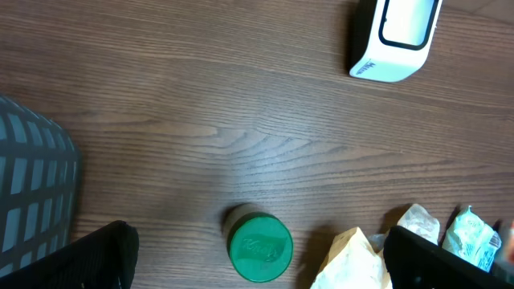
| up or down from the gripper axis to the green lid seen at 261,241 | down |
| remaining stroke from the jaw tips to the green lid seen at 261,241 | 12.0 centimetres |
